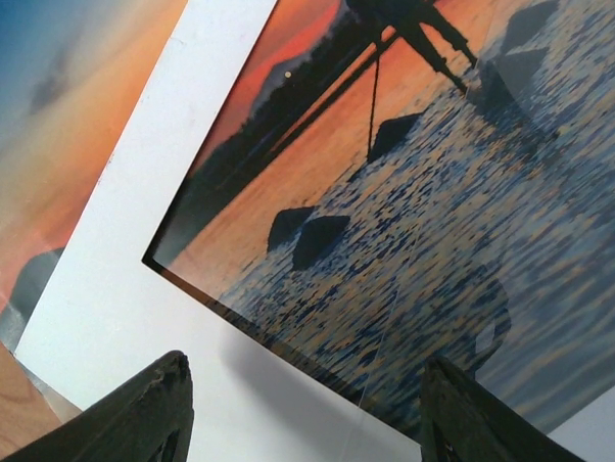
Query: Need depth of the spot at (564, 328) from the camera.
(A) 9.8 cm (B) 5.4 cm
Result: A
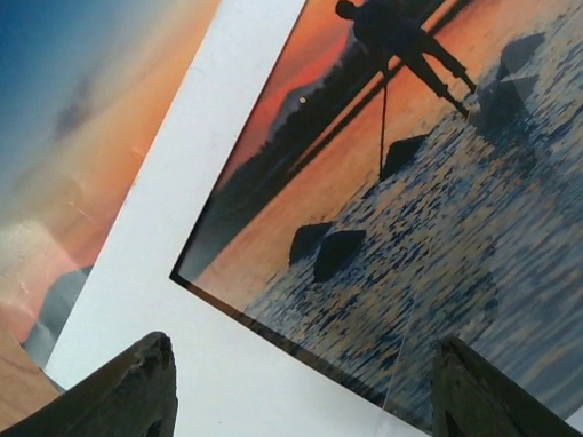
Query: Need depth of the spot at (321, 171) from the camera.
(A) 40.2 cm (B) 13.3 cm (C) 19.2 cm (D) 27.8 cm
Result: B
